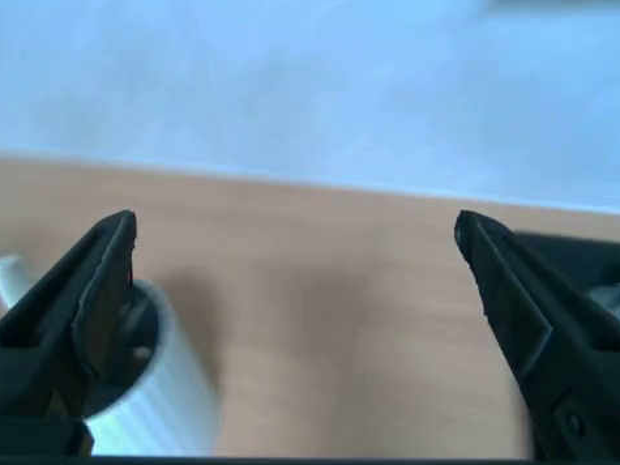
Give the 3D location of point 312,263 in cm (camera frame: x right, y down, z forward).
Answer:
(0.2, 5.0, 69.2)

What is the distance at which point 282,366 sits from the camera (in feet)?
1.833

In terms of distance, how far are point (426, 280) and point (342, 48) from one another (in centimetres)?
36.0

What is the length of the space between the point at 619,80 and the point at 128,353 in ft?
2.170

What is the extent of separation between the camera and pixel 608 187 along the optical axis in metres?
0.682

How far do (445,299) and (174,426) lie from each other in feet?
1.352

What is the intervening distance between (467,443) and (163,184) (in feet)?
2.338

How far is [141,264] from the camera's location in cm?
71.5

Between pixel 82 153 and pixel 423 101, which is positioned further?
pixel 82 153

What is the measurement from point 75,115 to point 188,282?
43.7 centimetres

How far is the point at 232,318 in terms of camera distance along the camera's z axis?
621 millimetres

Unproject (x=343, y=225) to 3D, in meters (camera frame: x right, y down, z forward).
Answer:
(0.056, -0.012, 0.753)

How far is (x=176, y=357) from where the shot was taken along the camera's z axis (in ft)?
1.245

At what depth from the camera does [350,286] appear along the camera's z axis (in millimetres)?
653

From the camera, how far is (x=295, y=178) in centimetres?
79.4

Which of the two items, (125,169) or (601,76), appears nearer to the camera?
(601,76)

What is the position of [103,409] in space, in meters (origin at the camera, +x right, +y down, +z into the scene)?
(-0.157, 0.135, 0.309)

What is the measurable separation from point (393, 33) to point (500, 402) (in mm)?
485

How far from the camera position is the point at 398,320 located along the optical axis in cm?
60.8

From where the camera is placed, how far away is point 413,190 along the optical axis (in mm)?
754
